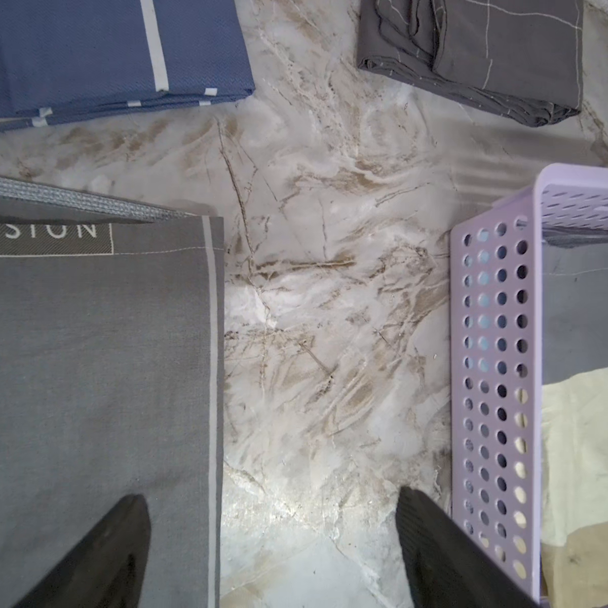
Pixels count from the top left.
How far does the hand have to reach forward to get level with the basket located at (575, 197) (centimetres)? About 16.2 centimeters.
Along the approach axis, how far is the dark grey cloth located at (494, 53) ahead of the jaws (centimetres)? About 26.8 centimeters.
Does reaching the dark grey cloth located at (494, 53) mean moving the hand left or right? Right.
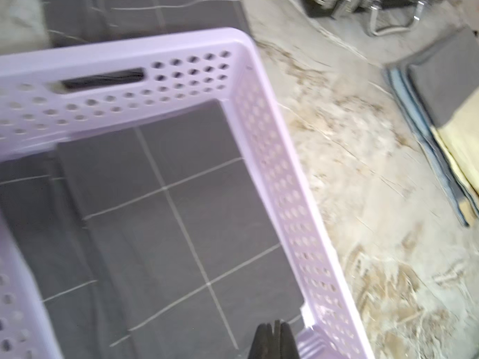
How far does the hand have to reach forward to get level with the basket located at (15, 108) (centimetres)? About 12.7 centimeters.
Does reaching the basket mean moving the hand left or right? Left.
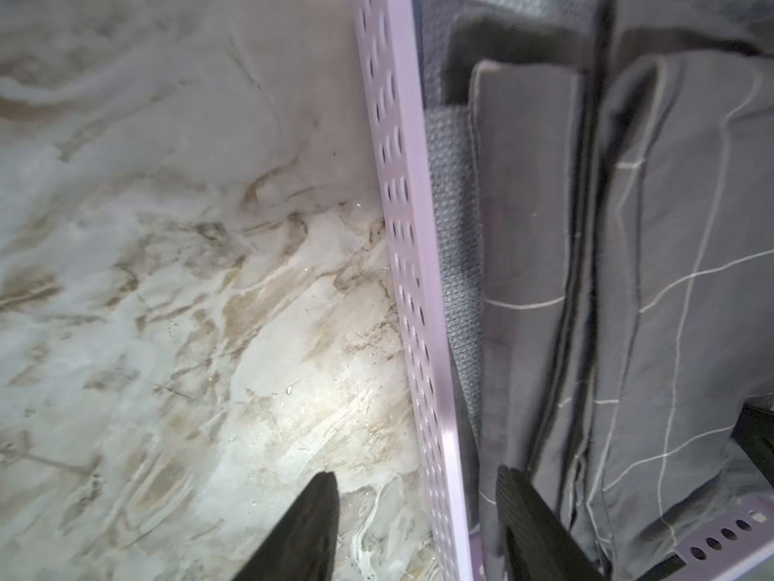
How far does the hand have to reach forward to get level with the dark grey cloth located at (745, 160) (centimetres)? About 5.4 centimeters.
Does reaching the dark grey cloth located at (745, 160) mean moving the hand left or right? Right.
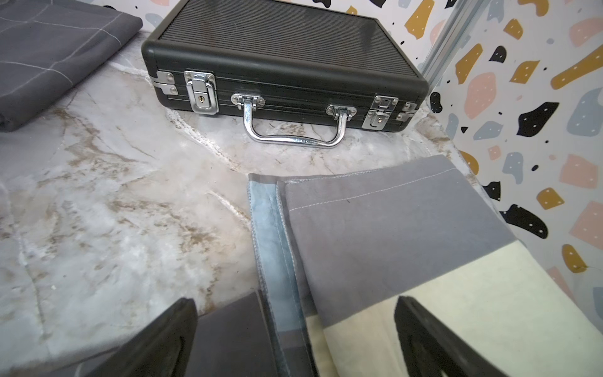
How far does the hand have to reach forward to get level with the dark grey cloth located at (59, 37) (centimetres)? About 23.7 centimeters.
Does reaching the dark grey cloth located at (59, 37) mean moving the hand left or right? Left.
